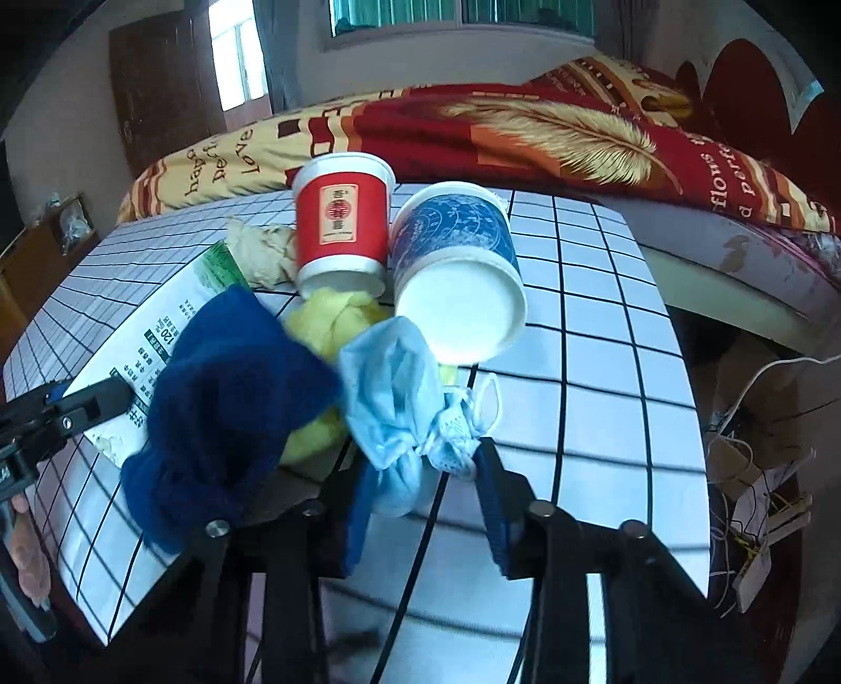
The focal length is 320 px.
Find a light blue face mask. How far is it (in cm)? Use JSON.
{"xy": [401, 416], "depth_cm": 10.3}
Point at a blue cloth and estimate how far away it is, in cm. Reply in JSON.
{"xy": [237, 385], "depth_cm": 8.5}
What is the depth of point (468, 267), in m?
0.11
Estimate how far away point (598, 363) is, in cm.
15.4
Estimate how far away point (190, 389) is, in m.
0.08
